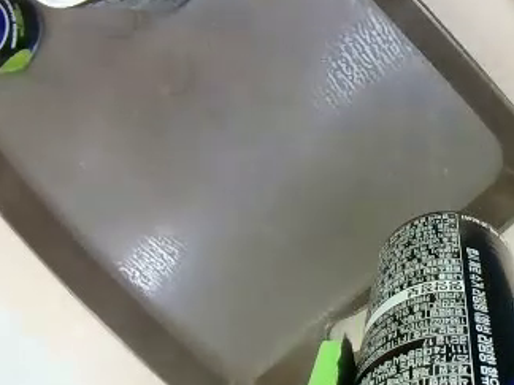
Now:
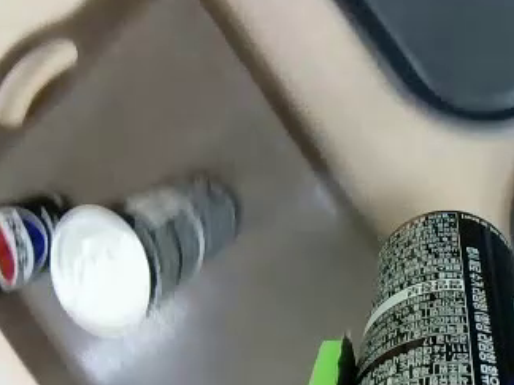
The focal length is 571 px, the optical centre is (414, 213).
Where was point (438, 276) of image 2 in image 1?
moved
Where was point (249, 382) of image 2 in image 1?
[230, 147]
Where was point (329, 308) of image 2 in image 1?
[306, 37]
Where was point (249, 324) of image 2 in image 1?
[224, 76]
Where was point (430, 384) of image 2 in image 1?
on the gripper
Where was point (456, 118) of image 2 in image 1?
out of view
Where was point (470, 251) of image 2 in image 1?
on the gripper
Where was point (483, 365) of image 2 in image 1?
on the gripper
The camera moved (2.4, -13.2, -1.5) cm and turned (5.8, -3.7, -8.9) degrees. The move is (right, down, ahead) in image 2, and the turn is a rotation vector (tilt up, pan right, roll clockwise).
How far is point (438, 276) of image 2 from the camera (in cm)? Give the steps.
Match in image 1: it moved, so can't triangulate
Depth by eye ≈ 13.6 cm
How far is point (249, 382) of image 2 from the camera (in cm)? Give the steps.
Match in image 1: (230, 147)
Lens distortion: too large to triangulate
Depth by eye ≈ 35.5 cm
